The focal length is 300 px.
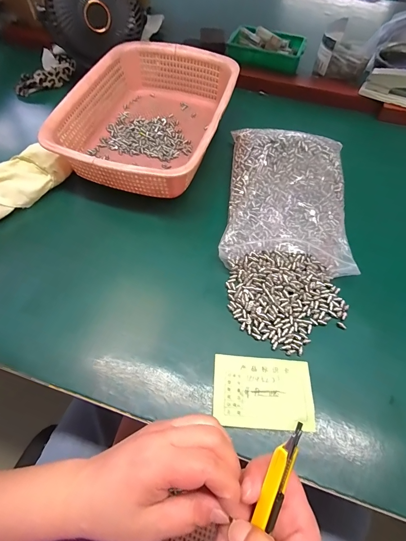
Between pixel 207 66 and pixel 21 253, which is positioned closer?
pixel 21 253

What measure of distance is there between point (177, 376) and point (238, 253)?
0.160 meters

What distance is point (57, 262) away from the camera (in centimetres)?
41.6

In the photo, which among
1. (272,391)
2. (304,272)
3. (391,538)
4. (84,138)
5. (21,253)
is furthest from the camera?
(391,538)

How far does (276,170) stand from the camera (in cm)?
42.4

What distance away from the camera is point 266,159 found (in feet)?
1.389

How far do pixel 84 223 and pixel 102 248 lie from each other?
0.043m

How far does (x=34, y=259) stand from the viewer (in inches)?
15.84

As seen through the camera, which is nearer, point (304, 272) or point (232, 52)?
point (304, 272)

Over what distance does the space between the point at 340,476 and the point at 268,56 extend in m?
0.690

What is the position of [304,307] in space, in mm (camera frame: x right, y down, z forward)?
(116, 43, 345)

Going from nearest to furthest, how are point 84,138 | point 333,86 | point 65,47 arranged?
point 84,138, point 65,47, point 333,86

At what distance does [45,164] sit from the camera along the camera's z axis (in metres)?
0.441

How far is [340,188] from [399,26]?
0.468 meters

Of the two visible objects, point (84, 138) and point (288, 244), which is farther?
point (84, 138)

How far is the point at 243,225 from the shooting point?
39.0 centimetres

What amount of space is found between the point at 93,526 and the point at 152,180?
0.343 metres

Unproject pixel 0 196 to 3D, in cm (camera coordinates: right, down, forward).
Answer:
(-26.4, -9.7, 39.1)

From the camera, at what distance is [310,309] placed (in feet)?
1.131

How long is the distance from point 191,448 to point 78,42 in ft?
2.183

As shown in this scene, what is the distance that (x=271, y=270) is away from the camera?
0.354 m

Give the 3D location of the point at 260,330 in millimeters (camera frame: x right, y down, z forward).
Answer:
(63, 65, 328)

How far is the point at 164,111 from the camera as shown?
536mm
